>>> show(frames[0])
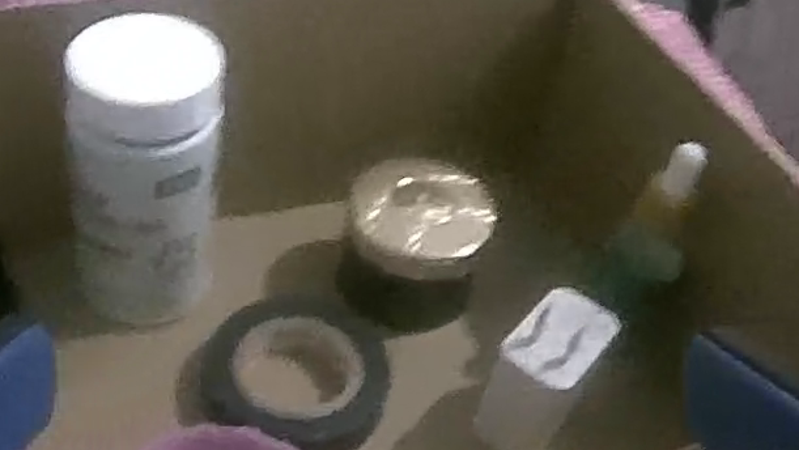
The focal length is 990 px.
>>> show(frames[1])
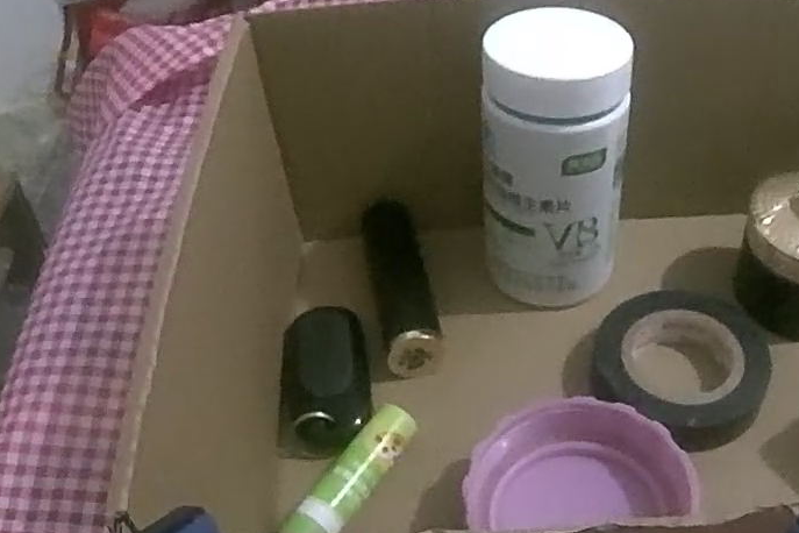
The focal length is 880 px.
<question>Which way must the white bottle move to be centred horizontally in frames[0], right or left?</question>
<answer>right</answer>
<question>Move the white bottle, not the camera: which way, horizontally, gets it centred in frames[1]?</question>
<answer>left</answer>
